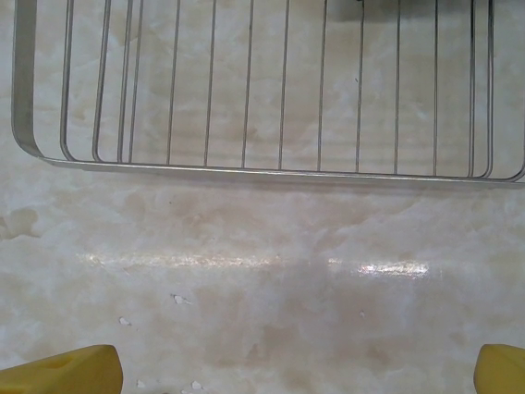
Input: How far off is the dish rack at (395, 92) from the fingertips in each gripper direction?
A) left 8.6 centimetres, up 4.1 centimetres, forward 26.0 centimetres
B) right 8.6 centimetres, down 4.1 centimetres, forward 26.0 centimetres
C) left 8.6 centimetres, down 4.1 centimetres, forward 26.0 centimetres
D) right 8.6 centimetres, up 4.1 centimetres, forward 26.0 centimetres
Output: D) right 8.6 centimetres, up 4.1 centimetres, forward 26.0 centimetres
